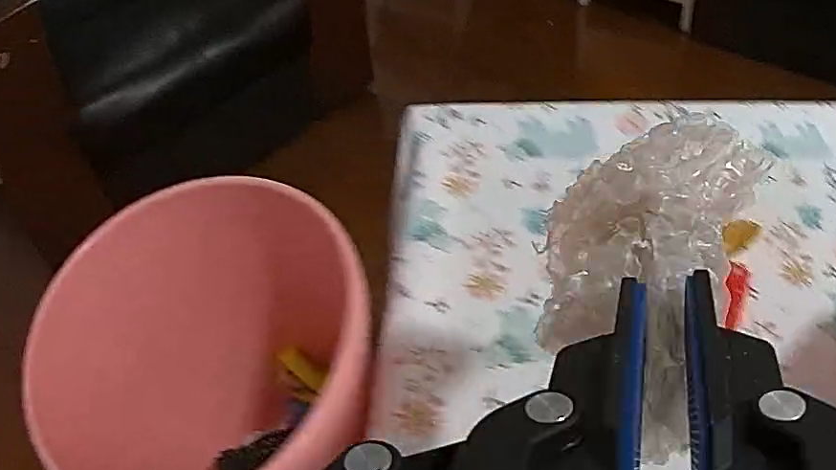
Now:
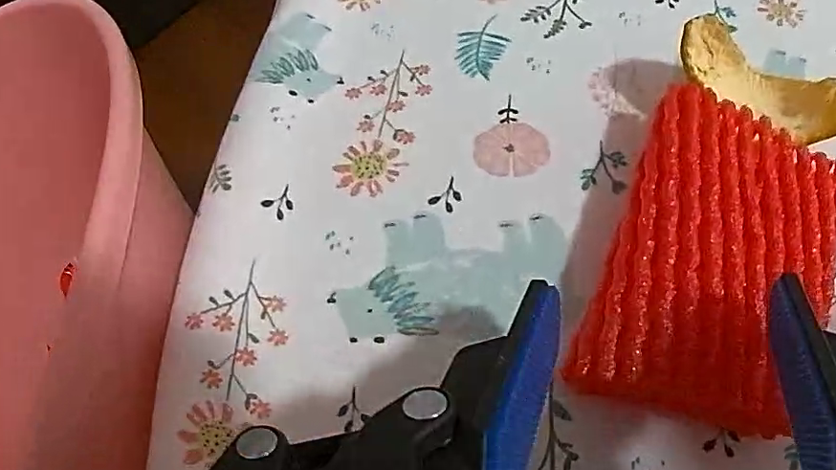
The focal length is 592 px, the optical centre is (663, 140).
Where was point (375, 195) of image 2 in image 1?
[492, 301]
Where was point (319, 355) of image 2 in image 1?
[471, 375]
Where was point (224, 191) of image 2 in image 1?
[404, 298]
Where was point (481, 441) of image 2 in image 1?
on the gripper
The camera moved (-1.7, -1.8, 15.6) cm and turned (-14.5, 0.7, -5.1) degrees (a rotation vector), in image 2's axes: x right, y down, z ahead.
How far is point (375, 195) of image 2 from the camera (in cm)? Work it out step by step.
Same point in image 1: (492, 301)
Lens distortion: too large to triangulate
Depth: about 15.6 cm
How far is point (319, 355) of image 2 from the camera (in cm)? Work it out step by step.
Same point in image 1: (471, 375)
Lens distortion: too large to triangulate
Depth: about 12.3 cm
